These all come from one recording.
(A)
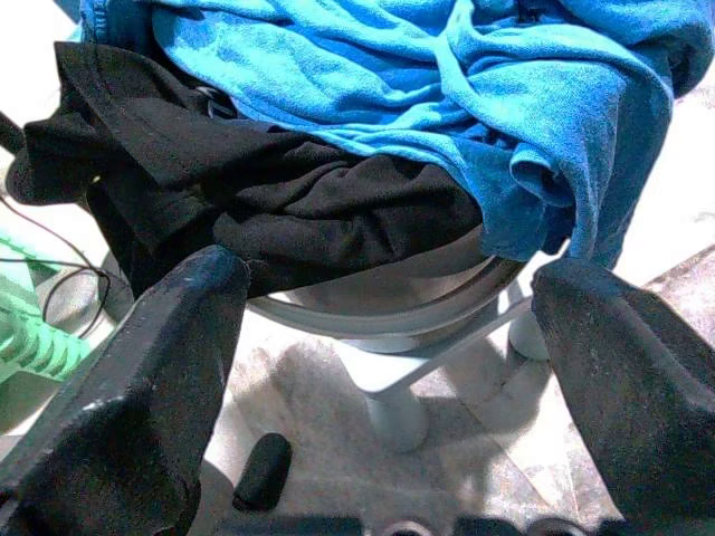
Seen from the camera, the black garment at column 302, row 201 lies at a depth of 19.4 centimetres.
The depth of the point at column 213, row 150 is 18.8 centimetres.
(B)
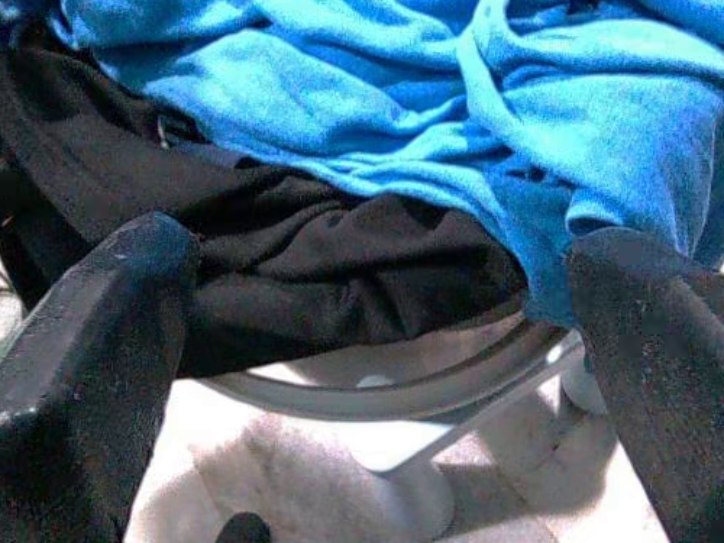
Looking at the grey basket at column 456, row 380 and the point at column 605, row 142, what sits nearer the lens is the point at column 605, row 142.
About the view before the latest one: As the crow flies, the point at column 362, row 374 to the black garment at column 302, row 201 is 32.5 centimetres.
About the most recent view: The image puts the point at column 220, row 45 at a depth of 20.5 centimetres.
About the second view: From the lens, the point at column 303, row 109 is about 19.3 centimetres away.
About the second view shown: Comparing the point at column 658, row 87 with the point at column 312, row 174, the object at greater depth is the point at column 312, row 174.
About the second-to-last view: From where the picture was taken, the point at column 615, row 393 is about 7.3 centimetres away.
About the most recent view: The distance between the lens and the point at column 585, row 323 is 10.1 centimetres.
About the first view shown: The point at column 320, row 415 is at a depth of 74.3 centimetres.
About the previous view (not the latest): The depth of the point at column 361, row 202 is 18.5 centimetres.
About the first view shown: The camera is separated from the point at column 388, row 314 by 27.5 centimetres.
